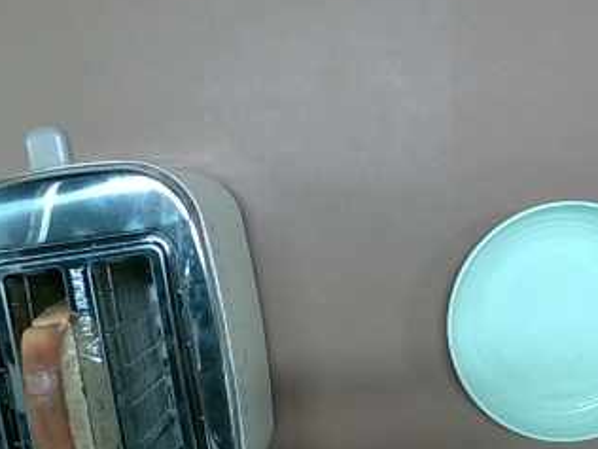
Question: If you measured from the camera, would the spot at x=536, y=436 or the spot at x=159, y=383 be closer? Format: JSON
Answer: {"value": "spot at x=159, y=383"}

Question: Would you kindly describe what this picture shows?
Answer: A toaster with a shiny metal top and bread in one slot sits on a brownish surface, with a pale green plate off to the right.

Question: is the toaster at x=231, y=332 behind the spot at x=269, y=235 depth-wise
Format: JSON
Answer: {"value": false}

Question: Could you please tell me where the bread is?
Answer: The bread is in one of the slots of the toaster.

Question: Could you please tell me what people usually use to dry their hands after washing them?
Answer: A towel

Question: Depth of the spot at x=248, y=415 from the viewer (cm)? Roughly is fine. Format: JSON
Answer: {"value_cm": 48}

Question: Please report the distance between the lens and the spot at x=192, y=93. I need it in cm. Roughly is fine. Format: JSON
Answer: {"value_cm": 61}

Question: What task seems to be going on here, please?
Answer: Making toast

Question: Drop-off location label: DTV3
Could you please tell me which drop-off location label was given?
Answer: The drop-off location label given is DTV3.

